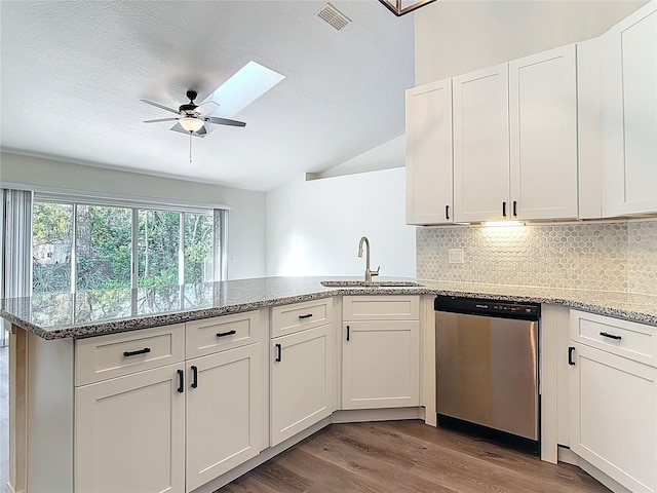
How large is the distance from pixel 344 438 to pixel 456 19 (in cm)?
317

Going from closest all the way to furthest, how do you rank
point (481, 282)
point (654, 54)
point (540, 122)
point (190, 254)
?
point (654, 54), point (540, 122), point (481, 282), point (190, 254)

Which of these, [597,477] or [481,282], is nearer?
[597,477]

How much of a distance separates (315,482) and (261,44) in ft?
11.4

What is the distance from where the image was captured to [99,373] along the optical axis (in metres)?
1.34

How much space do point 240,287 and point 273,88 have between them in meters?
2.66

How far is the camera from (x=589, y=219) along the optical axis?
2.20 meters

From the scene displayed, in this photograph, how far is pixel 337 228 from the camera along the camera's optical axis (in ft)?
21.9

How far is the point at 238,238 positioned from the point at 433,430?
18.5ft

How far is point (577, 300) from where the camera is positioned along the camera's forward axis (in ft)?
6.45

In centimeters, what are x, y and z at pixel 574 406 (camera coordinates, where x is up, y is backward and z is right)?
(-84, -198, 129)

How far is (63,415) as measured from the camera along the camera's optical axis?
1342 mm

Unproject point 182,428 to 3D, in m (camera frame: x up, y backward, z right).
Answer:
(-0.77, -1.59, -0.62)

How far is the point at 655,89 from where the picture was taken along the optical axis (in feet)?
5.90

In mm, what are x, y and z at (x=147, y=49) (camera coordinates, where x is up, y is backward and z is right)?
(1678, -3219, -1547)

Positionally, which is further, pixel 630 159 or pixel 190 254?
pixel 190 254

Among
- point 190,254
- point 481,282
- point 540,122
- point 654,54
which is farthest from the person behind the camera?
point 190,254

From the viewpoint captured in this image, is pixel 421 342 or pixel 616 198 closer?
pixel 616 198

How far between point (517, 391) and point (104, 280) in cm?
552

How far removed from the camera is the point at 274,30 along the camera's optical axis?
10.9 feet

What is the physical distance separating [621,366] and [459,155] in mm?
1513

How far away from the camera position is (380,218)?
612cm

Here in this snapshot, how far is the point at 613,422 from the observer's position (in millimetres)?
1747
